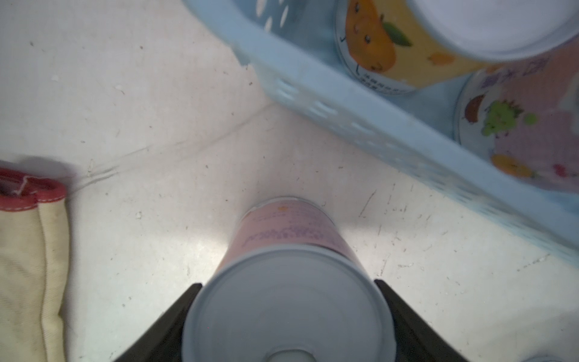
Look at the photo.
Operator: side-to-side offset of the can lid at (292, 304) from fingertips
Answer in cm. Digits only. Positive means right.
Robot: +0.2
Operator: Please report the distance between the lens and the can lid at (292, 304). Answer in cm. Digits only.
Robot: 7.2
